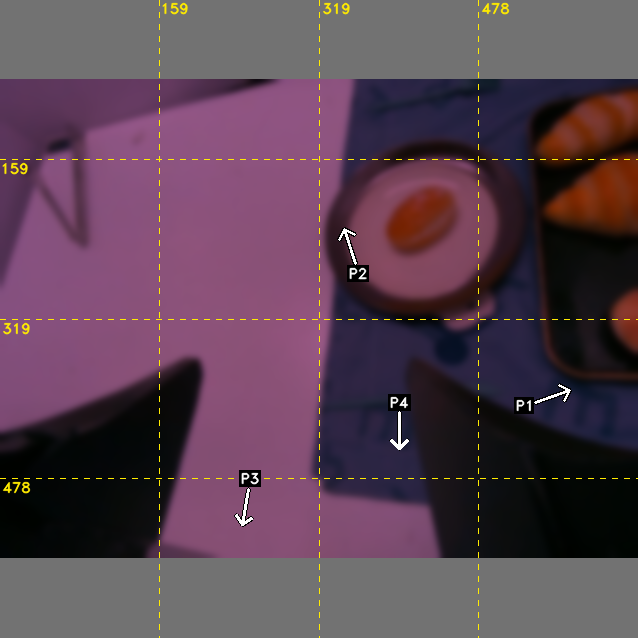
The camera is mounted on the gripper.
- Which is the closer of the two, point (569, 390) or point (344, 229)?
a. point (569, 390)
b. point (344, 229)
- a.
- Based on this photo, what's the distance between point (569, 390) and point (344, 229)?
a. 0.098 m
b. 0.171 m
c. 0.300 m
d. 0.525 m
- c.
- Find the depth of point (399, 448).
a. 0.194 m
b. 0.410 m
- b.
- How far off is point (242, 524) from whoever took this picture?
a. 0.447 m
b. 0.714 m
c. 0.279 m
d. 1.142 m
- a.
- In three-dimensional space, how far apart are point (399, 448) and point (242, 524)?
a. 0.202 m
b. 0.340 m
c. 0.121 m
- a.
